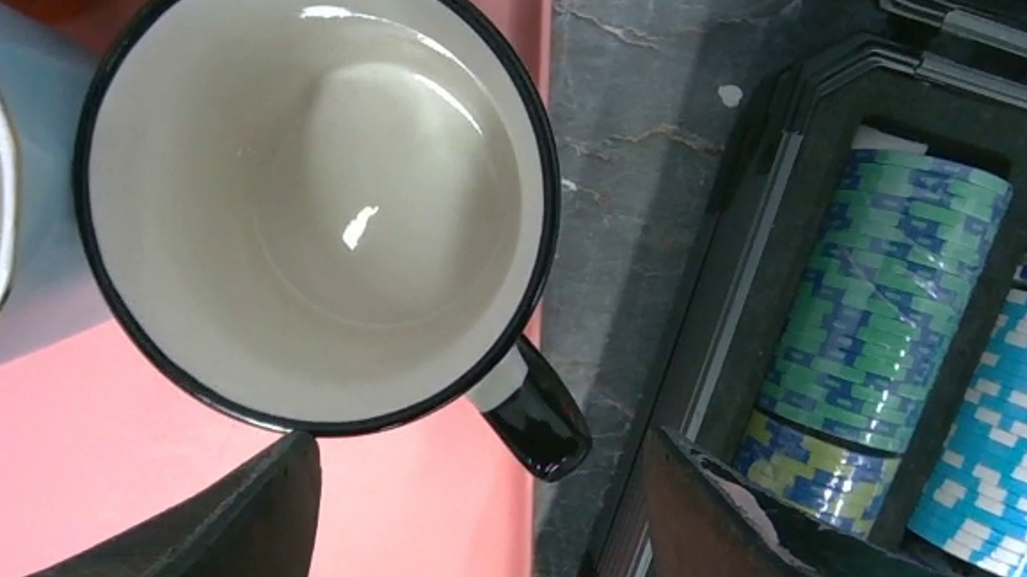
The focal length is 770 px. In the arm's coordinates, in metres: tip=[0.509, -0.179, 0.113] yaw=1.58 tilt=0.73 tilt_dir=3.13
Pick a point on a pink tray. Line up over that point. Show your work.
Pink tray: at (13, 466)
Spot straight below the gripper: (477, 432)
Error right in the picture ≈ -0.150 m
Error up in the picture ≈ -0.032 m
Picture right, in the arm's axes = (cos(yaw), sin(yaw)) = (cos(1.58), sin(1.58)) = (-0.009, 1.000)
Picture up, in the arm's axes = (-sin(yaw), cos(yaw)) = (-1.000, -0.009)
Move = error right × picture right + error up × picture up = -0.150 × (-0.009, 1.000) + (-0.032) × (-1.000, -0.009) = (0.033, -0.150) m
New position = tip + move = (0.509, -0.179) + (0.033, -0.150) = (0.542, -0.329) m
Distance to move = √(0.033² + (-0.150)²) = 0.154 m
Lined up before moving (within 0.02 m)? 0.154 ≥ 0.02, so no
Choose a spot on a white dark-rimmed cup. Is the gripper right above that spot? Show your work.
White dark-rimmed cup: at (322, 43)
Spot straight below the gripper: (477, 432)
Error right in the picture ≈ -0.033 m
Error up in the picture ≈ 0.084 m
Picture right, in the arm's axes = (cos(yaw), sin(yaw)) = (cos(1.58), sin(1.58)) = (-0.009, 1.000)
Picture up, in the arm's axes = (-sin(yaw), cos(yaw)) = (-1.000, -0.009)
Move = error right × picture right + error up × picture up = -0.033 × (-0.009, 1.000) + 0.084 × (-1.000, -0.009) = (-0.084, -0.034) m
New position = tip + move = (0.509, -0.179) + (-0.084, -0.034) = (0.425, -0.213) m
Distance to move = √((-0.084)² + (-0.034)²) = 0.091 m
Lined up (within 0.02 m)? 0.091 ≥ 0.02, so no
